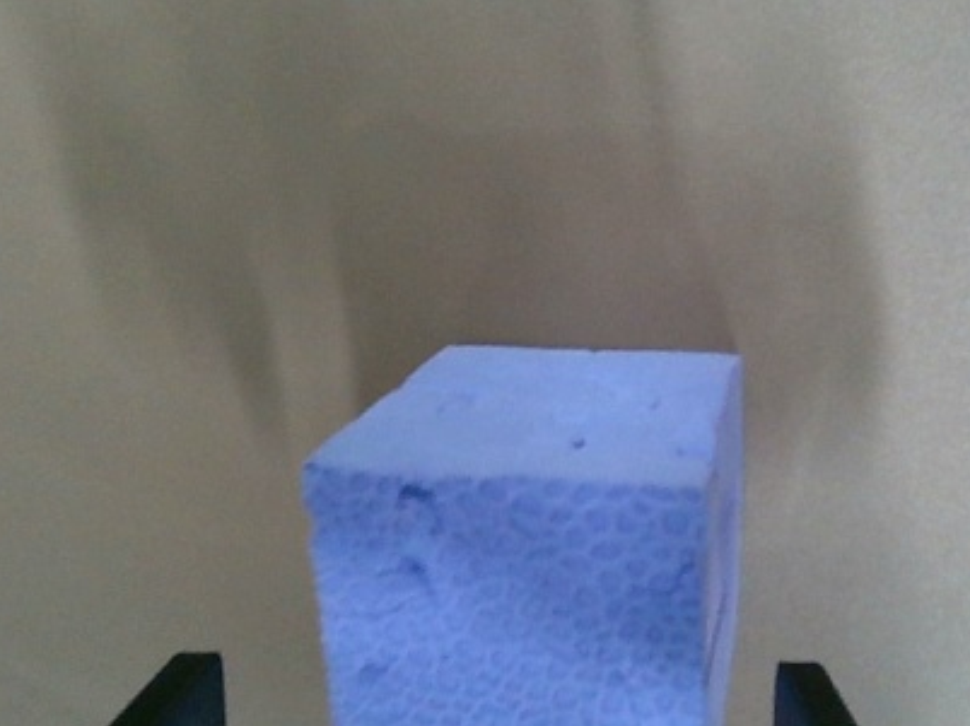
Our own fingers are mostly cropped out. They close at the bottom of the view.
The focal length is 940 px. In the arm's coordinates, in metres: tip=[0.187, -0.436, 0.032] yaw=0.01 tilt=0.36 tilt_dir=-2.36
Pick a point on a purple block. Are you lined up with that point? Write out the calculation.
Purple block: pixel (532, 584)
Spot straight below the gripper: (501, 708)
Error right in the picture: about 0.013 m
Error up in the picture: about 0.041 m
Picture right, in the arm's axes = (cos(yaw), sin(yaw)) = (cos(0.01), sin(0.01)) = (1.000, 0.010)
Picture up, in the arm's axes = (-sin(yaw), cos(yaw)) = (-0.010, 1.000)
Move = error right * picture right + error up * picture up = 0.013 * (1.000, 0.010) + 0.041 * (-0.010, 1.000) = (0.013, 0.041) m
New position = tip + move = (0.187, -0.436) + (0.013, 0.041) = (0.200, -0.395) m
Distance to move = sqrt(0.013^2 + 0.041^2) = 0.043 m
Lined up (within 0.02 m)? 0.043 >= 0.02, so no
